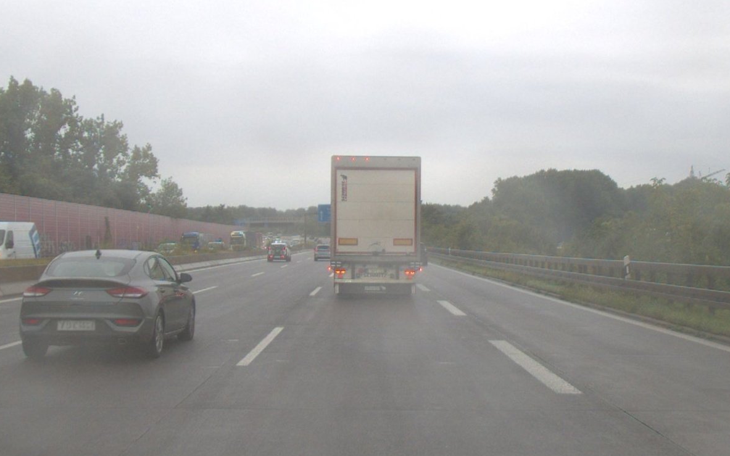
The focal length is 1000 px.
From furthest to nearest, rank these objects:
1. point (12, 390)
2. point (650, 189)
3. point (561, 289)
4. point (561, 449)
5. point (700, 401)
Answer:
point (650, 189), point (561, 289), point (12, 390), point (700, 401), point (561, 449)

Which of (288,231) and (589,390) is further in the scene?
(288,231)

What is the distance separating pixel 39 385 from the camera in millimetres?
11156

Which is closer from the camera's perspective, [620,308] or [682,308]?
[682,308]

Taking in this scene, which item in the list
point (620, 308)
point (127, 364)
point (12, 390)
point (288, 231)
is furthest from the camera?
point (288, 231)

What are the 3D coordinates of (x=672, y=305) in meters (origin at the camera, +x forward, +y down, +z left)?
(21.33, 1.59, -6.64)

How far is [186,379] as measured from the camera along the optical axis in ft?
37.5

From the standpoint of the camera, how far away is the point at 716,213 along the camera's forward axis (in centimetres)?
3370

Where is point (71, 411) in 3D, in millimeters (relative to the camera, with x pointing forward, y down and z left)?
(9376, 1645, 2752)

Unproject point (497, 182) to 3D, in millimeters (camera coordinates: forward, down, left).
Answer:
(27683, -1189, -3698)

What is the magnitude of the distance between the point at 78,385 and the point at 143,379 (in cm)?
74

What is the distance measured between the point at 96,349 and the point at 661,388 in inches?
250

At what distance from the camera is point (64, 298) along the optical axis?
448 inches

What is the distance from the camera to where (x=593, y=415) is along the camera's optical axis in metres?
9.12

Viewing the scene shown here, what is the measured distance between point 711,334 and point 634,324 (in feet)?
8.29

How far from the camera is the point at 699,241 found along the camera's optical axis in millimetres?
34450

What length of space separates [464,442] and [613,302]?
17659mm

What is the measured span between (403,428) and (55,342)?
4696mm

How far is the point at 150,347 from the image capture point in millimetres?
12368

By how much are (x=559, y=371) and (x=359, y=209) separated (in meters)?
15.9

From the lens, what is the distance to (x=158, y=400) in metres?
10.0

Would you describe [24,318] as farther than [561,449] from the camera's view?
Yes

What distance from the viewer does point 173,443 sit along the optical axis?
305 inches
